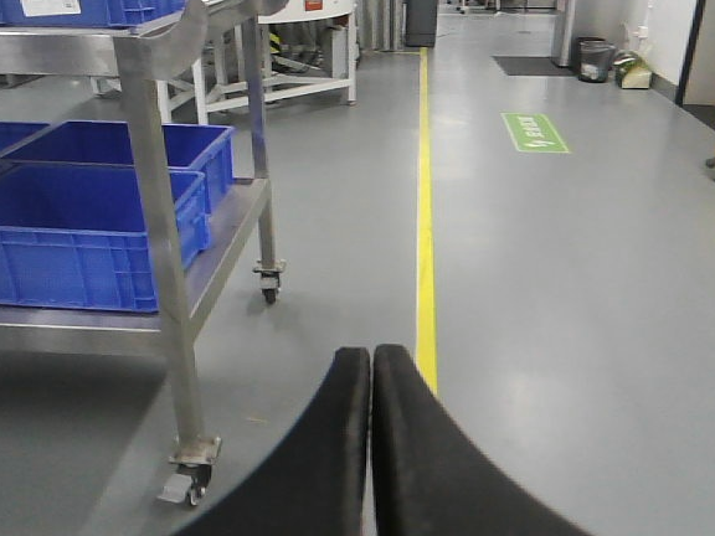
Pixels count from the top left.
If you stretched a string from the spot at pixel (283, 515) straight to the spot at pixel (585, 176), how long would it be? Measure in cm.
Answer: 300.7 cm
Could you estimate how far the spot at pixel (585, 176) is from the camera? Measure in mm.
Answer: 2840 mm
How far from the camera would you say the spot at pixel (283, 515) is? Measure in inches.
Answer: 2.6 in
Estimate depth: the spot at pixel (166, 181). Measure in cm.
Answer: 95.3 cm
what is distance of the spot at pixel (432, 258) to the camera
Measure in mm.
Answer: 2128 mm
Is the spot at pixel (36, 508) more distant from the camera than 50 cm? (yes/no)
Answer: Yes
